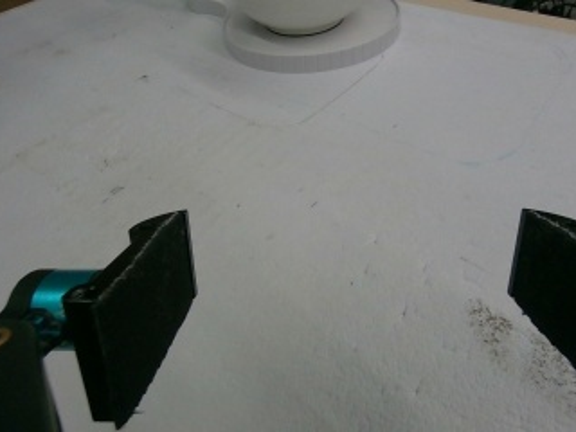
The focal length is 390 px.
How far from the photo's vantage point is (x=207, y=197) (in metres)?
0.239

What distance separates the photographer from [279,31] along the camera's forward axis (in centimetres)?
34.0

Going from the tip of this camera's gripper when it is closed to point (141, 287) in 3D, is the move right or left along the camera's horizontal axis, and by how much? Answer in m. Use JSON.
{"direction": "left", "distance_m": 0.044}

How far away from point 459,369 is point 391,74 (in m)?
0.232

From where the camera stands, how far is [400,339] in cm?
16.6

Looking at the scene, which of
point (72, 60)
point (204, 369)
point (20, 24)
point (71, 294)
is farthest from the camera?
point (20, 24)

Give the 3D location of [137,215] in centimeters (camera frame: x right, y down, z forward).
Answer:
(-8.8, -0.1, 23.7)

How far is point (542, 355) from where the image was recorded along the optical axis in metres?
0.152

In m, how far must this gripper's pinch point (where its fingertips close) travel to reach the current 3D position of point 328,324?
0.076

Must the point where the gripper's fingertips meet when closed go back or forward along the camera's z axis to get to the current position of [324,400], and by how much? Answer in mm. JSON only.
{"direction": "forward", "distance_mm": 42}

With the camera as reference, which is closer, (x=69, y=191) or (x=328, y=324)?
(x=328, y=324)

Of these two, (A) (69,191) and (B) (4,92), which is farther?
(B) (4,92)

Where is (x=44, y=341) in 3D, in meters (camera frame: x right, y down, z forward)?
(-0.042, 0.021, 0.069)

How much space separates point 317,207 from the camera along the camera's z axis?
222 millimetres

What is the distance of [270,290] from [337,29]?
0.255m

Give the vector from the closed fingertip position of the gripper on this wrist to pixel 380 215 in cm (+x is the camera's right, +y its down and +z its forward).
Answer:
(3.5, -0.7, 10.1)

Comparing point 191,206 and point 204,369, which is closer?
point 204,369

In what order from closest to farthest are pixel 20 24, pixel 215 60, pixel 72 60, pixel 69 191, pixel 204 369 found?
pixel 204 369, pixel 69 191, pixel 215 60, pixel 72 60, pixel 20 24

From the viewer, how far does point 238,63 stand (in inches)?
13.65

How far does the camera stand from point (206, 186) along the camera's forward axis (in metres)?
0.246

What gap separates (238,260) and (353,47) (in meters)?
0.211

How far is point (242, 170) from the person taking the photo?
251 mm

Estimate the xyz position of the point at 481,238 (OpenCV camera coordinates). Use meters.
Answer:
(0.099, 0.011, 0.193)

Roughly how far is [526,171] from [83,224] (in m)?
0.262

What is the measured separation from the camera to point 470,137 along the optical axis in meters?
0.245

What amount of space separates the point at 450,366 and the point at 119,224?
19.0 centimetres

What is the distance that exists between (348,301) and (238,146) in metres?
0.138
